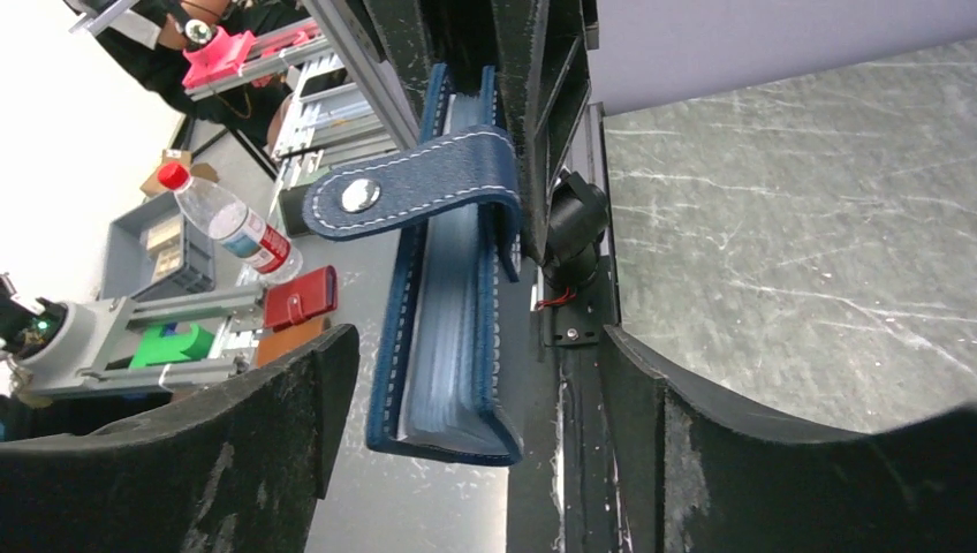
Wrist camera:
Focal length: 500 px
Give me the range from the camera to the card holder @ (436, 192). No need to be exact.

Approximately 0.10 meters.

